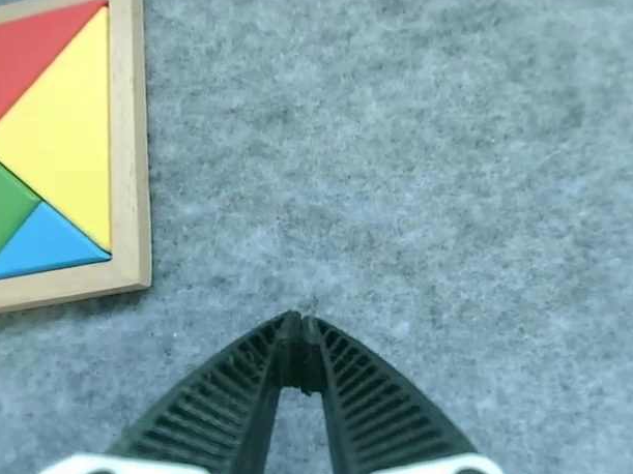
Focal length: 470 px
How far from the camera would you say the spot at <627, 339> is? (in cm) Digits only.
12.8
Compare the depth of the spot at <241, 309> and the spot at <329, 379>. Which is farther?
spot at <241, 309>
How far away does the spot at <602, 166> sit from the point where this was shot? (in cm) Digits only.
14.0
